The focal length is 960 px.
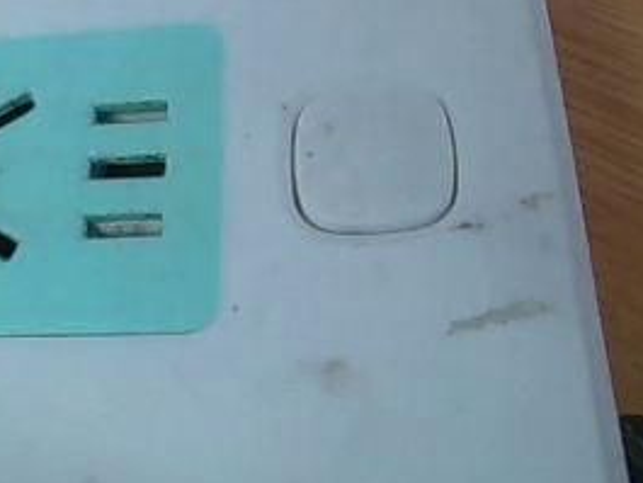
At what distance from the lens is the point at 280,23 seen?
0.097 m

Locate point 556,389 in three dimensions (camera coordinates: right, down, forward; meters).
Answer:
(0.018, 0.012, 0.082)

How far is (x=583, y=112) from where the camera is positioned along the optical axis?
126 mm

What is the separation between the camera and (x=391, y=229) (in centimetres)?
8.8

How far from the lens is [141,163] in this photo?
0.305 feet

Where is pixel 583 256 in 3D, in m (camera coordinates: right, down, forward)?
(0.022, 0.001, 0.087)

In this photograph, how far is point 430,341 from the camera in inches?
3.29

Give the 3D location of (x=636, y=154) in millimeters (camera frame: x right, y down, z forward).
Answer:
(38, -11, 124)

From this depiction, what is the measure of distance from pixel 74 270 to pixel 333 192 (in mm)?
25

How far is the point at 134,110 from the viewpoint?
0.095m

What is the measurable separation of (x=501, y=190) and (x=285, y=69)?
2.4 centimetres

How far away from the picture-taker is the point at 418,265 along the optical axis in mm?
86

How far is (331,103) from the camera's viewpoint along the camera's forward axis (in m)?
0.093

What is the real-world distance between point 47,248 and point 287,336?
0.024 metres

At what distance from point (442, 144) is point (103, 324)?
0.035 meters

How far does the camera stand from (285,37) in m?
0.096
